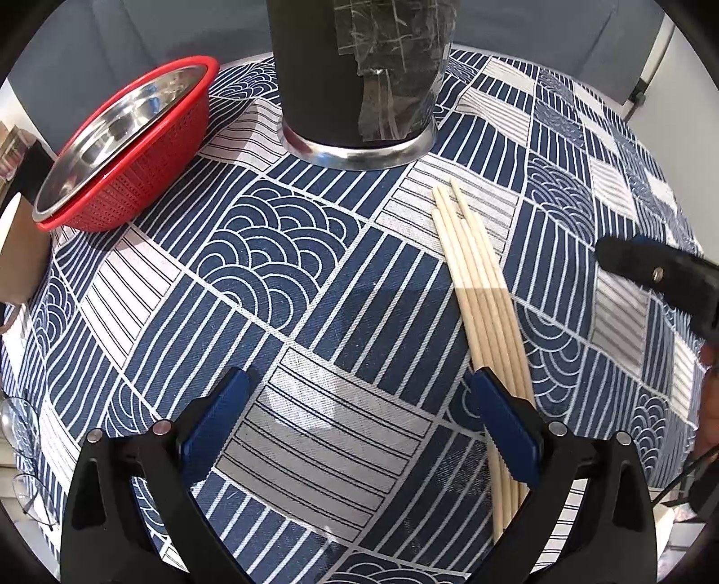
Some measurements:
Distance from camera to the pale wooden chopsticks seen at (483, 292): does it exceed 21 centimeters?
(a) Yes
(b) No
(b)
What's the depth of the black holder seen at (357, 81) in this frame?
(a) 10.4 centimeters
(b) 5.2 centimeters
(a)
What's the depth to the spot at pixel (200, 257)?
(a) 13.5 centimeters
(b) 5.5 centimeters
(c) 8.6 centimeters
(a)
